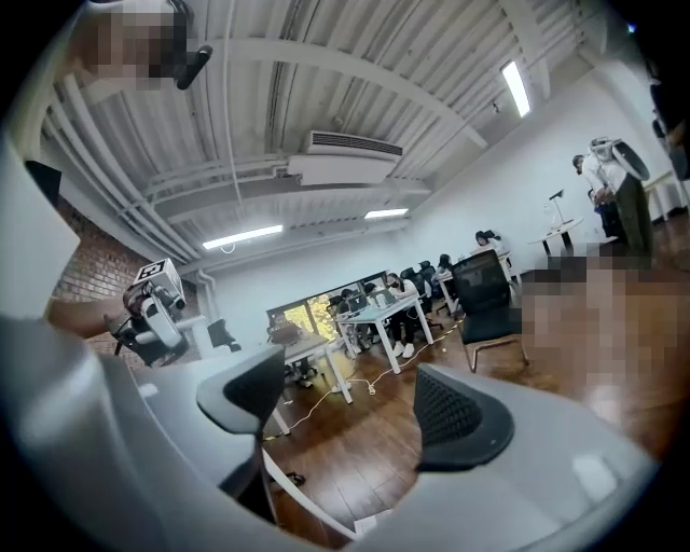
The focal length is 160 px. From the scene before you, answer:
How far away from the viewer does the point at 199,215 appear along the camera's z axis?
1.570 meters

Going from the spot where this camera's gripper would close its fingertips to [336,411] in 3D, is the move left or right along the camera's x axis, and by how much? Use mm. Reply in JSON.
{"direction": "left", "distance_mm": 81}

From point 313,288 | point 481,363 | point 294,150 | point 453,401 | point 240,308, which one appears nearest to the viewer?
point 453,401

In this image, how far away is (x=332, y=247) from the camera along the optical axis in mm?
4092

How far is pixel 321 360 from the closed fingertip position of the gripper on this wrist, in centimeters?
335.0

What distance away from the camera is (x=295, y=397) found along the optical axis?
5.796 feet

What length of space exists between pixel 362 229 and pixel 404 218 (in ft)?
5.072

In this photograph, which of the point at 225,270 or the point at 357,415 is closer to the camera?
the point at 357,415

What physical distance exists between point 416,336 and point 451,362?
3.294 feet

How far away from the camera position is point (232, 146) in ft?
4.085

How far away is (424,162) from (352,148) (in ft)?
6.537

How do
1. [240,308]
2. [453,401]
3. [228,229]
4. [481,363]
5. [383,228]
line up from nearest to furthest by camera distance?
1. [453,401]
2. [481,363]
3. [228,229]
4. [240,308]
5. [383,228]

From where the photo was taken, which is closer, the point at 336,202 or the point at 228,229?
the point at 228,229

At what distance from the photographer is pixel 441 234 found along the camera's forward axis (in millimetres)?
3637

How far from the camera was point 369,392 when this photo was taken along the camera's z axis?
1.458 m

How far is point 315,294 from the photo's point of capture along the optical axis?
3666mm

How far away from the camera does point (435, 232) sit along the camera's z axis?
12.429 feet

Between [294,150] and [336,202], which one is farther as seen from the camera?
[336,202]

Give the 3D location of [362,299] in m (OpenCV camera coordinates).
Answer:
(0.275, 0.451, 2.618)

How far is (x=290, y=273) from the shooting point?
355.2 cm

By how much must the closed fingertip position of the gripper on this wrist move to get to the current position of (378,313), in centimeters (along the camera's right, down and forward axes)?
(39.1, 43.2, 173.6)

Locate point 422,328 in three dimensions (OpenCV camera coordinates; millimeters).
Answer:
(1200, 896, 2357)

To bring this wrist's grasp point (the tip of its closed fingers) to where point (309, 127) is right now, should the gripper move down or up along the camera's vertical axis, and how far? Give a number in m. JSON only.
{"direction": "up", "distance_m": 1.649}

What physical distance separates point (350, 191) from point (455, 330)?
2.640 m

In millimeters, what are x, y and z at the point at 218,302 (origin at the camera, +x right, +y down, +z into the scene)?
(-2581, 627, 2782)

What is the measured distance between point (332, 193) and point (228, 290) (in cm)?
280.6

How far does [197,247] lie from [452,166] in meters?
5.328
